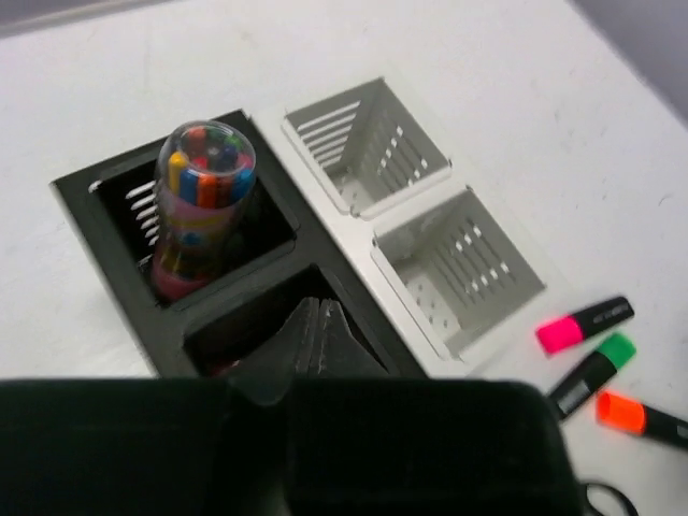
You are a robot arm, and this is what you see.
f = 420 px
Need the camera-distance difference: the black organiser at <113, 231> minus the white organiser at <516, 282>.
-5.9 cm.
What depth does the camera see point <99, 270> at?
19.5 cm.
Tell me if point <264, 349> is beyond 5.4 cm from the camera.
Yes.
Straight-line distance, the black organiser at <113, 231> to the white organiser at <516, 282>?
22.9 cm.
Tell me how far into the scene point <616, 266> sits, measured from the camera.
42.2 cm.
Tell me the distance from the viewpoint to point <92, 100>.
37.2 cm.
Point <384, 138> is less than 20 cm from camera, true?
No.
